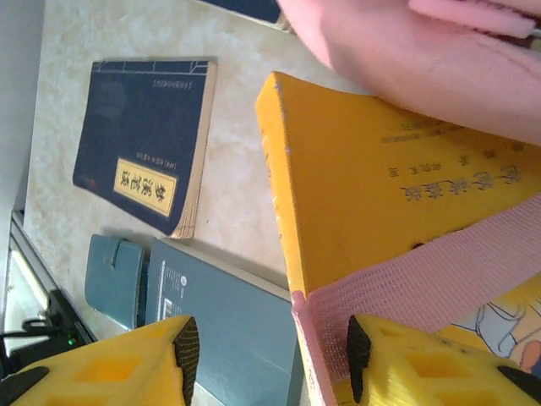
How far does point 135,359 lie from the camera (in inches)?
2.62

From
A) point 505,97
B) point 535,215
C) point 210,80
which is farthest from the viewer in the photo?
point 210,80

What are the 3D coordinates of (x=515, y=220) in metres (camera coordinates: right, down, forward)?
(0.081, 0.005, 0.109)

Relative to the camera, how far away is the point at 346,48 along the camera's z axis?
112 mm

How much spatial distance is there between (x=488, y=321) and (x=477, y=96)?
83 millimetres

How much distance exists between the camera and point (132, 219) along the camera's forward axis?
12.31 inches

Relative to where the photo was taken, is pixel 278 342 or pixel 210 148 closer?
pixel 278 342

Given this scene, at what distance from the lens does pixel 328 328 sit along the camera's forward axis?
86mm

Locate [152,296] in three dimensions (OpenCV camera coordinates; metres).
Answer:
(-0.097, 0.074, 0.273)

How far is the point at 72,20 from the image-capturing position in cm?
38.3

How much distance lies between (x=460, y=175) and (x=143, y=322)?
0.893 ft

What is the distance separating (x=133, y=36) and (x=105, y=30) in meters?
0.058

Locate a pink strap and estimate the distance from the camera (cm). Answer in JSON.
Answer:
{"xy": [414, 266], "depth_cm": 10.2}

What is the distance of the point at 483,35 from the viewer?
8.5 cm

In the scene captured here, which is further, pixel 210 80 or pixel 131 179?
pixel 131 179

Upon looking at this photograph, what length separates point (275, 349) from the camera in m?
0.195

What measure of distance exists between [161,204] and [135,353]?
0.206 m

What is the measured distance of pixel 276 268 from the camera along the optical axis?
208 millimetres
